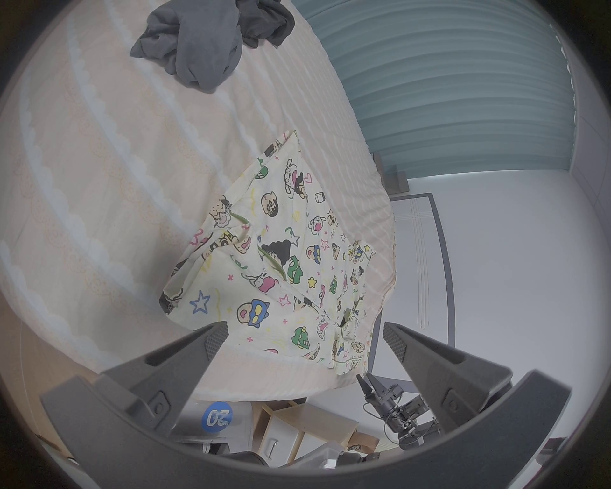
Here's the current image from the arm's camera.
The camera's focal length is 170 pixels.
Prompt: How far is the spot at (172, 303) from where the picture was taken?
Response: Close to 114 mm.

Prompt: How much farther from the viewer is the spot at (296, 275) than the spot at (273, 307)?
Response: I'd say 55 mm.

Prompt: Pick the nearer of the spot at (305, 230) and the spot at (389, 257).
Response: the spot at (305, 230)

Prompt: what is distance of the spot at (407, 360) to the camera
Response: Around 65 mm.

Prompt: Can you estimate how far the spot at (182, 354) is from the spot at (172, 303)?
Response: It comes to 89 mm.

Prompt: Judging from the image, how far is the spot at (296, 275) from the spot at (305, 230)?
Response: Best guess: 87 mm.

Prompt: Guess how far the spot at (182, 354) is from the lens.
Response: Maybe 51 mm.

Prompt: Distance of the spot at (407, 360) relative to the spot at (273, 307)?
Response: It comes to 197 mm.

